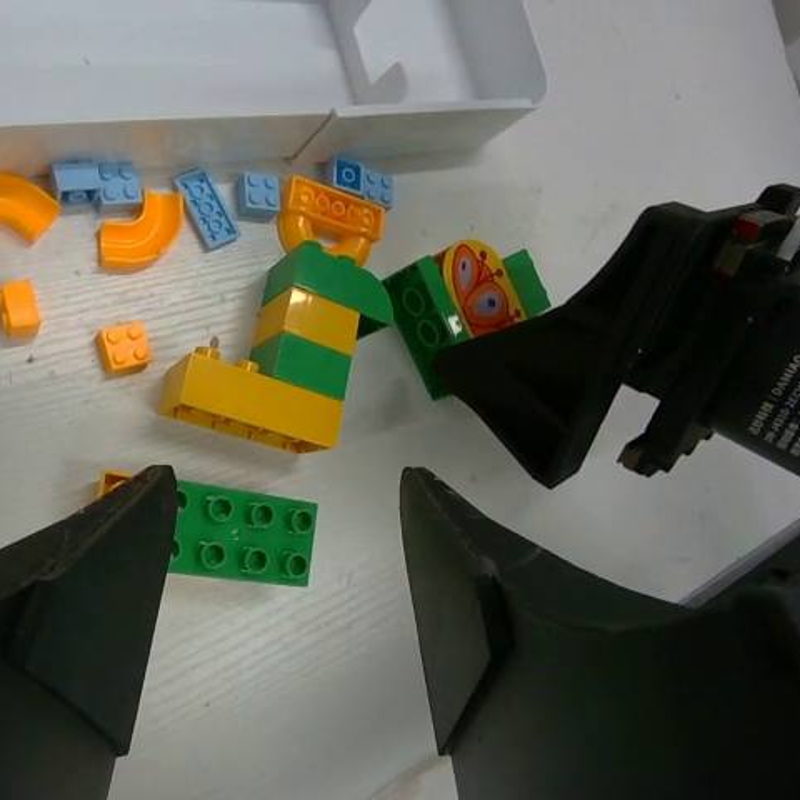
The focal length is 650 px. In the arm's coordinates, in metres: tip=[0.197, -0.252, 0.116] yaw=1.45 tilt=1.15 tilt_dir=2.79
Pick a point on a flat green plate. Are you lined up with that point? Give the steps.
Flat green plate: at (244, 537)
Going straight down, the gripper lands at: (190, 501)
Error right in the image ≈ 0.021 m
Error up in the image ≈ -0.012 m
Image right, in the arm's axes = (cos(yaw), sin(yaw)) = (cos(1.45), sin(1.45)) = (0.121, 0.993)
Image up, in the arm's axes = (-sin(yaw), cos(yaw)) = (-0.993, 0.121)
Move = error right · image right + error up · image up = 0.021 · (0.121, 0.993) + (-0.012) · (-0.993, 0.121) = (0.014, 0.019) m
Target = tip + move = (0.197, -0.252) + (0.014, 0.019) = (0.211, -0.233) m
Distance to move = √(0.014² + 0.019²) = 0.024 m
Lined up (within 0.02 m)? 0.024 ≥ 0.02, so no
